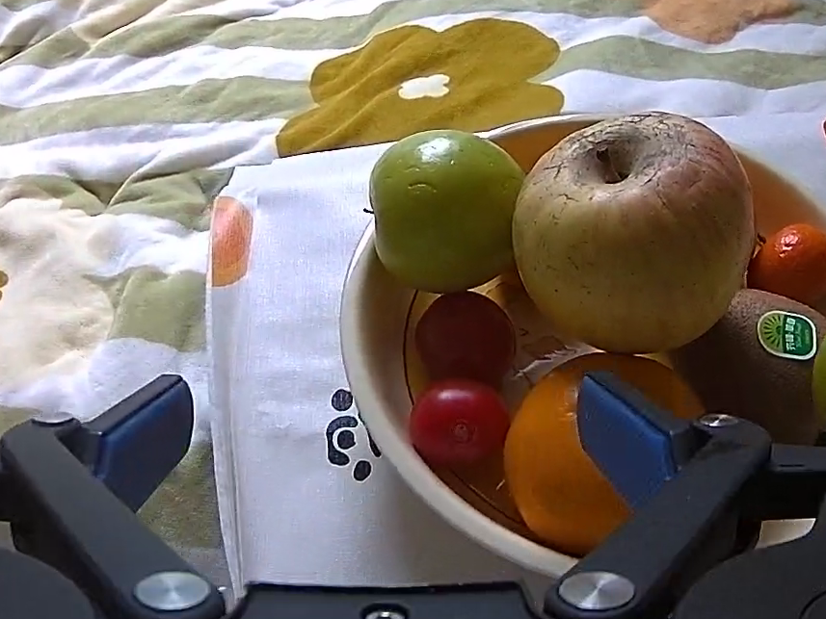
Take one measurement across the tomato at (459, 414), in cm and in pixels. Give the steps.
Physical size ≈ 2.6 cm
Endpoints: (459, 378), (459, 466)
Size in pixels = 466 - 378 = 88 px
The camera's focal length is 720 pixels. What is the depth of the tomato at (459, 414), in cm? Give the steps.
Depth = focal length · physical size / size in pixels = 720 · 2.6 / 88 = 21.3 cm
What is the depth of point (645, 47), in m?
0.70
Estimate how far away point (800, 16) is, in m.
0.77
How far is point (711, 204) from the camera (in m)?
0.18
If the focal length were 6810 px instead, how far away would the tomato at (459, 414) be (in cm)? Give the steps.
Depth = focal length · physical size / size in pixels = 6810 · 2.6 / 88 = 201.2 cm
